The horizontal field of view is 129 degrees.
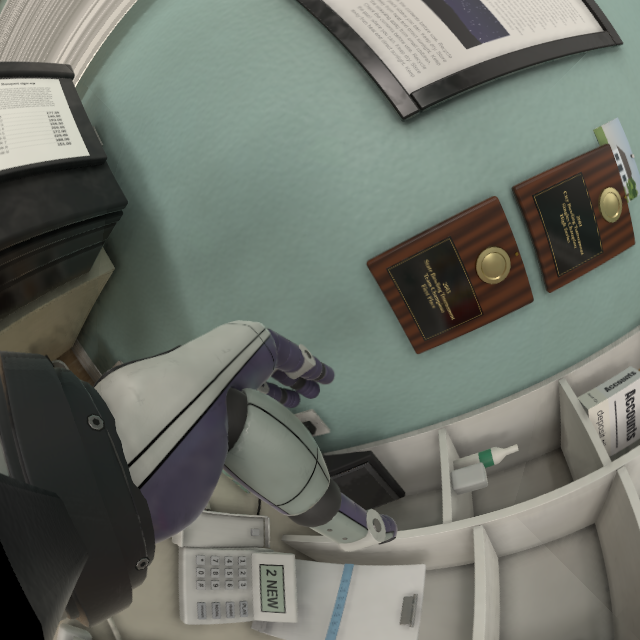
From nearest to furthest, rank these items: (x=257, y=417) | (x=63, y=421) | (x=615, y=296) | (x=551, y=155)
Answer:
(x=63, y=421)
(x=257, y=417)
(x=551, y=155)
(x=615, y=296)

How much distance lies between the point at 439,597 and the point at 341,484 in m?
0.409

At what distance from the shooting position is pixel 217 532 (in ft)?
1.285

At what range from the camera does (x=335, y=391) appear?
2.062ft

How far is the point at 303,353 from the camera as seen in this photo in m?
0.164

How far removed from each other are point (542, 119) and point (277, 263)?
0.557m

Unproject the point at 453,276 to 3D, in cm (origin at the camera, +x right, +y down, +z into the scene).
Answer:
(22.2, -7.2, 43.3)

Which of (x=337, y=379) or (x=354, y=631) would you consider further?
(x=337, y=379)

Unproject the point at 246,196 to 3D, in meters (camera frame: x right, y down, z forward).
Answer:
(-0.134, -0.226, 0.474)

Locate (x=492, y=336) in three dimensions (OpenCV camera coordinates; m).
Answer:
(0.334, 0.032, 0.480)

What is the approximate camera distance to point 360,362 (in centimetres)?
57.7

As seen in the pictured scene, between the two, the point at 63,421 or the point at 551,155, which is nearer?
the point at 63,421

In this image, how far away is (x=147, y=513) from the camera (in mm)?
40

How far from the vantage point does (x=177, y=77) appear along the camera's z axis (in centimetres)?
37.6

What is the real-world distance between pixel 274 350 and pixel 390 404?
0.551 m

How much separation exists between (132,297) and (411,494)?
1.006 m

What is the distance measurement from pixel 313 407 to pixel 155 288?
0.494 meters

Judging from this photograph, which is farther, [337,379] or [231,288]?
[337,379]

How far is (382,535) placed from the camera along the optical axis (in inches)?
3.81

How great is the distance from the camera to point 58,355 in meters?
0.774

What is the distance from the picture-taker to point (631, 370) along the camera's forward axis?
1.037 feet

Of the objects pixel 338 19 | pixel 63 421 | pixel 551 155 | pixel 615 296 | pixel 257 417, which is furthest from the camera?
pixel 615 296

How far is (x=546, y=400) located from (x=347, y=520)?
2.144ft
